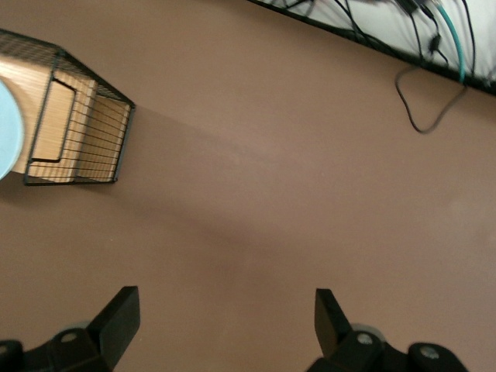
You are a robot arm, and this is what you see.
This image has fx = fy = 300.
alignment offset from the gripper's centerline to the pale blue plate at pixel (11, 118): 12 inches left, 5 inches up
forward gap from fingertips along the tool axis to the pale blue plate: 10 inches
